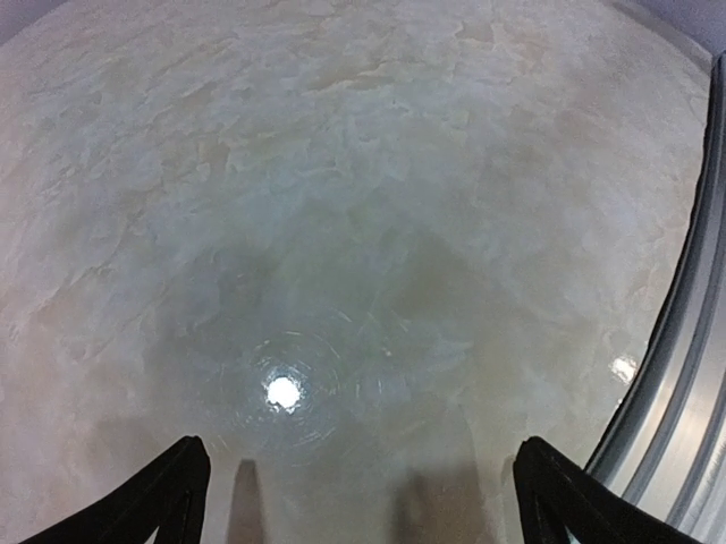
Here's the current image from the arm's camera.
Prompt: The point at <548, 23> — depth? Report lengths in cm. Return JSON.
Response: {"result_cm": 26.6}

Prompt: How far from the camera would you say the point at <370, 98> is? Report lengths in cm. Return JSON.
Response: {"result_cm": 20.2}

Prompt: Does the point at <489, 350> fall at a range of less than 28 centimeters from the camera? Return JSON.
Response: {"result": true}

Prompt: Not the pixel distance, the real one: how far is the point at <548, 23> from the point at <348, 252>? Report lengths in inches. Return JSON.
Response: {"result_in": 11.5}

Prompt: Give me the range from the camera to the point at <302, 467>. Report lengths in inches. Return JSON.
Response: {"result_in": 4.6}

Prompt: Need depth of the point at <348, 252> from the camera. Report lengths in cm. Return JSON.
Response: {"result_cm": 15.6}

